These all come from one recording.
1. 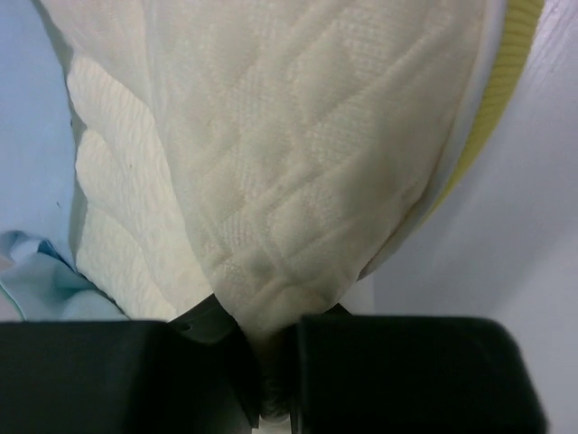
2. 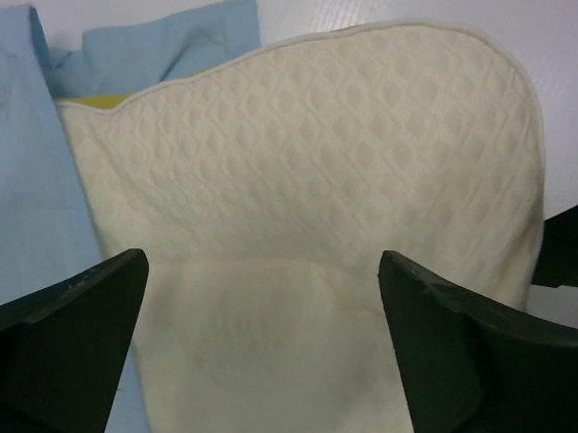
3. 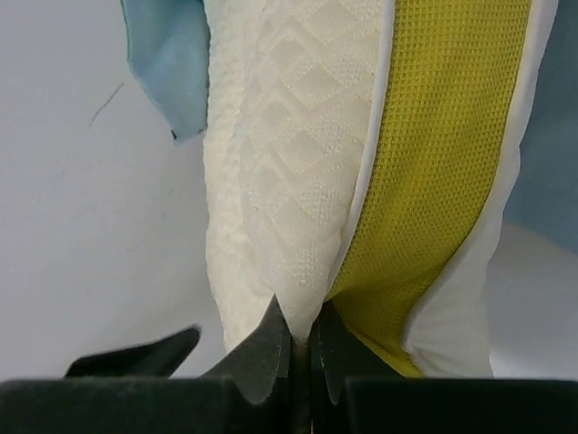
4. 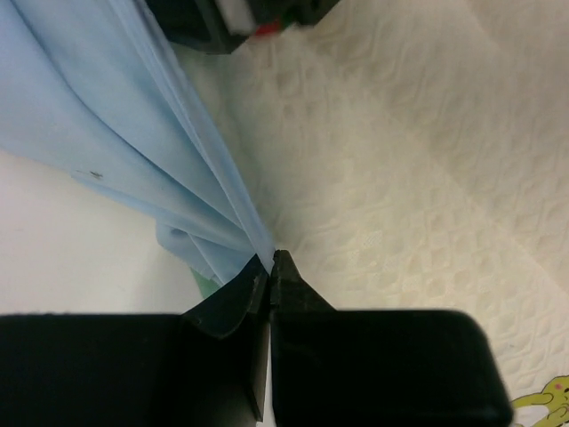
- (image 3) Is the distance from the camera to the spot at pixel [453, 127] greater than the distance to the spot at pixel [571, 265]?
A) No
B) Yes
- A)
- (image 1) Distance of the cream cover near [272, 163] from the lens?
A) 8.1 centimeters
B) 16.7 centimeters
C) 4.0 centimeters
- A)
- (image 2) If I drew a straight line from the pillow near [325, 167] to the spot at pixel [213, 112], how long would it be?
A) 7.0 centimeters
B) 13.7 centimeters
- A)
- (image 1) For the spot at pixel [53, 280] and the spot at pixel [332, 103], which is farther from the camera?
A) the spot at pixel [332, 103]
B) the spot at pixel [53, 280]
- B)
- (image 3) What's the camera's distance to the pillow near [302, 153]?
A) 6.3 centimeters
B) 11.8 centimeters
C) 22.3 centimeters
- B)
